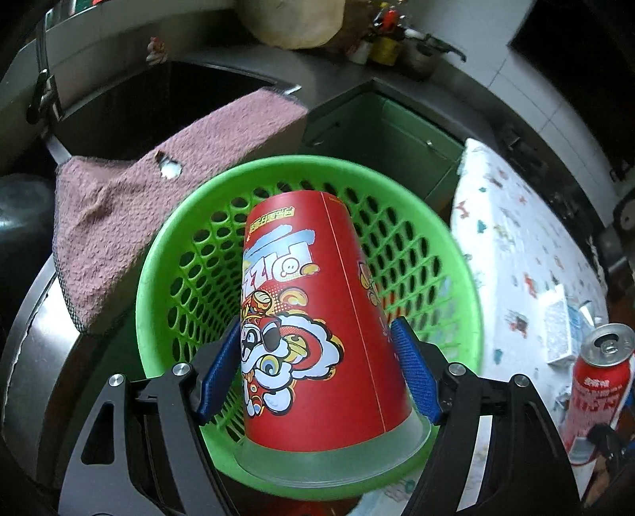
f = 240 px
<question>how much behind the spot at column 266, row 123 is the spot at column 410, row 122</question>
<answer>299 mm.</answer>
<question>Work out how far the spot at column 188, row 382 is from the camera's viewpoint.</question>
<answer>66 mm.</answer>
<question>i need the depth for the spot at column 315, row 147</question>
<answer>456 mm.</answer>
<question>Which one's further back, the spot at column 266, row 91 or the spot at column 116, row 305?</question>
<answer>The spot at column 266, row 91.</answer>
